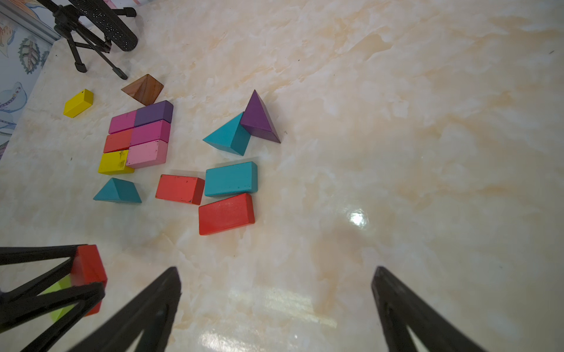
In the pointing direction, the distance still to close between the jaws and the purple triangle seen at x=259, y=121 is 14.6 centimetres.
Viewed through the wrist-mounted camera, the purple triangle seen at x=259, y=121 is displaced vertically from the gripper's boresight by 3.7 centimetres up.
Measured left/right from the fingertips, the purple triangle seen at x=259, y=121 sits 1.9 centimetres to the left.
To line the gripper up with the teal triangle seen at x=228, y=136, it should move 5.3 centimetres to the left and 2.1 centimetres up.
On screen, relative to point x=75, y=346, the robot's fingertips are higher.
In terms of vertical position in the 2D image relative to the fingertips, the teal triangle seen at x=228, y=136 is further up.
